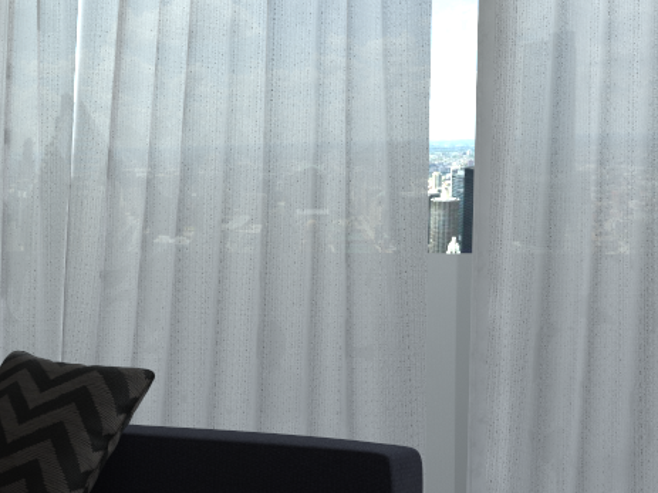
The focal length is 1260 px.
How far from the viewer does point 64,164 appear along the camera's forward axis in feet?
12.0

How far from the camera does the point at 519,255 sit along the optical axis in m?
3.02

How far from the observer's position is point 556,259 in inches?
115

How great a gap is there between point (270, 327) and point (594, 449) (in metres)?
0.91

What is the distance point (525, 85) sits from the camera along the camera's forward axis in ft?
9.96

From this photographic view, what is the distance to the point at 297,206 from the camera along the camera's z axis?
11.0ft

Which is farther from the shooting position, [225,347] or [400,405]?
[225,347]

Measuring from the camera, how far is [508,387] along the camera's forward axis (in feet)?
9.86

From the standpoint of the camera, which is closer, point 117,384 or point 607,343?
point 117,384

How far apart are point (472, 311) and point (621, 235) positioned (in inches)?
17.8

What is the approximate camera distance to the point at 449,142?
10.7ft

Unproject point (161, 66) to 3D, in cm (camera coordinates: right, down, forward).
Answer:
(-47, -51, 354)

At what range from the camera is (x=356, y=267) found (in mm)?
3204

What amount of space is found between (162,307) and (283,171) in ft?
1.77

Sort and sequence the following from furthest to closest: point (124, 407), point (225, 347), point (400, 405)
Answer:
point (225, 347)
point (400, 405)
point (124, 407)

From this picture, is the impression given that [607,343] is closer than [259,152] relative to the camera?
Yes

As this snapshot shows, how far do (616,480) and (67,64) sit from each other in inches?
76.8

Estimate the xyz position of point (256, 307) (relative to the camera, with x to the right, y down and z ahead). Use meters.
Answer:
(-0.19, 0.16, 3.39)

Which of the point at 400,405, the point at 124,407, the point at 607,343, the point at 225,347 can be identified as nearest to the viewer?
the point at 124,407

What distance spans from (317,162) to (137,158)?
0.59m

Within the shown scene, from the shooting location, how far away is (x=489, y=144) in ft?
10.4

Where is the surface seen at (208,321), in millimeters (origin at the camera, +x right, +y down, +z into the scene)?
(-329, 205, 3445)

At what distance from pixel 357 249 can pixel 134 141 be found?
78 cm
